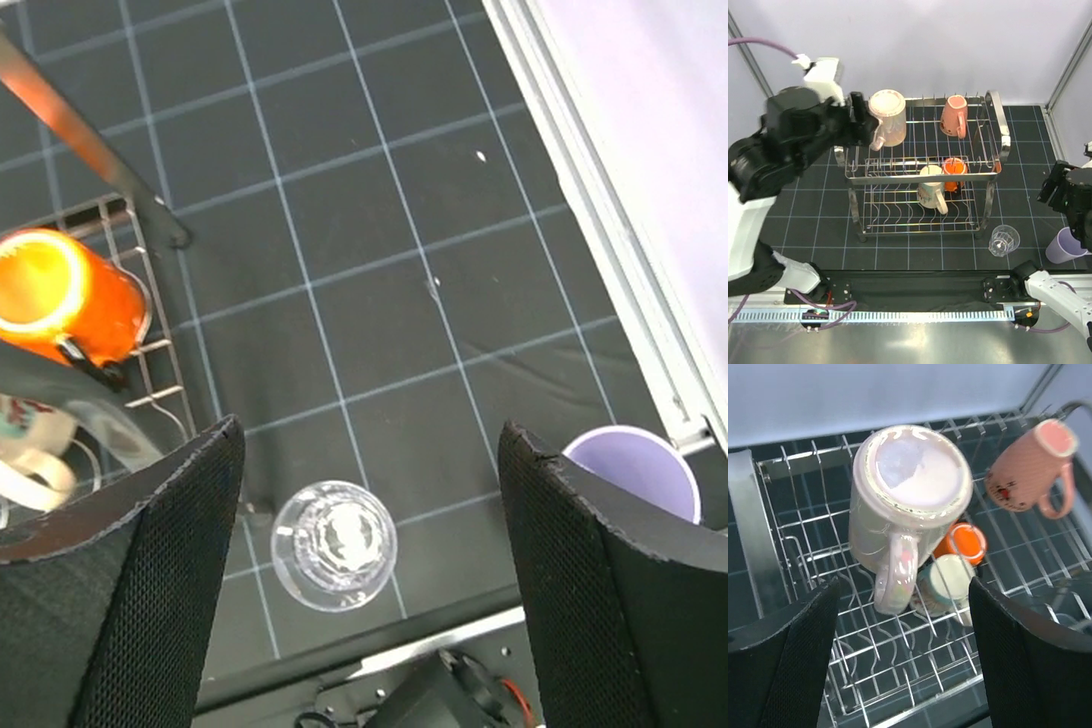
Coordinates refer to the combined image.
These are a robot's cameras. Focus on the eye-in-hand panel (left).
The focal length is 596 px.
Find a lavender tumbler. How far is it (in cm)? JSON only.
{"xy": [632, 472], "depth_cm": 38.2}
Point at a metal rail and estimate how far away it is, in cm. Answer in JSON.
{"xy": [621, 273], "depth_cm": 51.2}
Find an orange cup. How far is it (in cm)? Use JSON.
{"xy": [46, 293], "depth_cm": 40.3}
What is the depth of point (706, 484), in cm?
48.2
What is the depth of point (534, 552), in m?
0.114
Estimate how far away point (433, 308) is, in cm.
51.4
